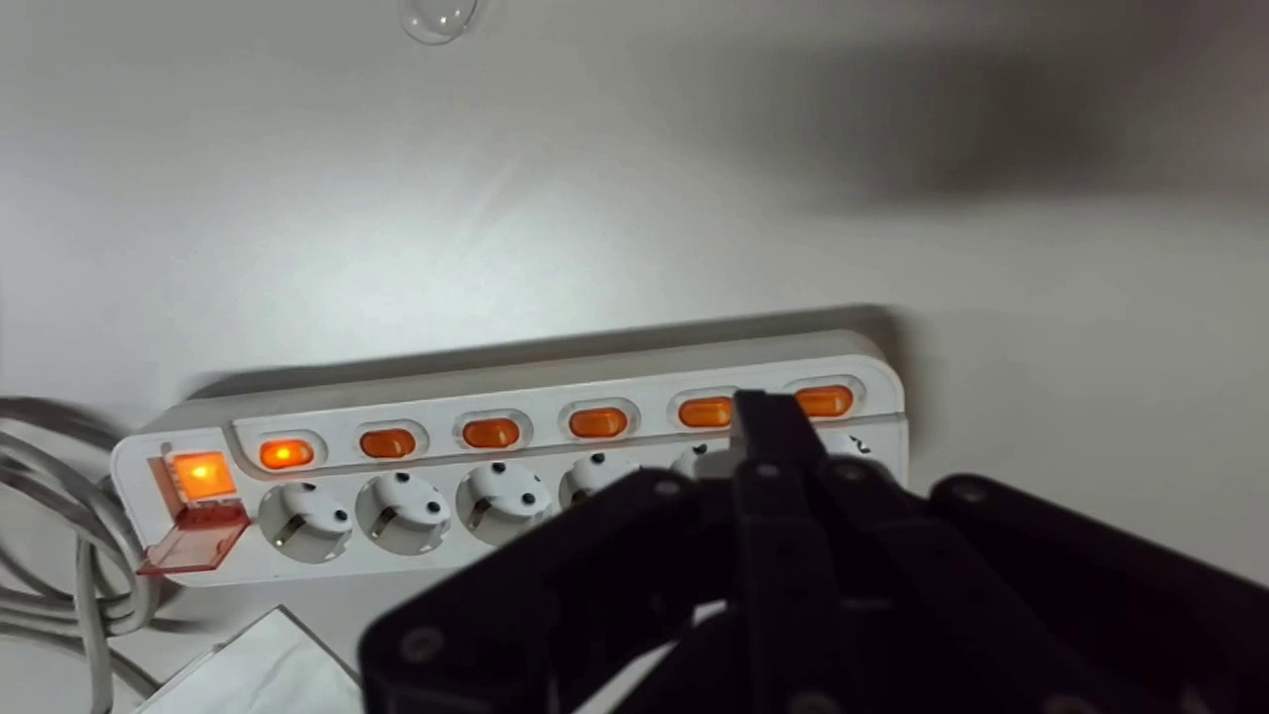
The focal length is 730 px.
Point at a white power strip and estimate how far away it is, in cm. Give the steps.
Pixel: (258, 494)
Edges: (125, 505), (906, 421)
Apparent size = sqrt((906 - 125)^2 + (505 - 421)^2) = 786 px
Real size: about 31.0 cm
Depth = focal length * real size / apparent size = 730 * 31.0 / 786 = 28.8 cm
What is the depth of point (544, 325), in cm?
29.7
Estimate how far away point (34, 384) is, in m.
0.316
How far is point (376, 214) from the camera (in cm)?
28.3
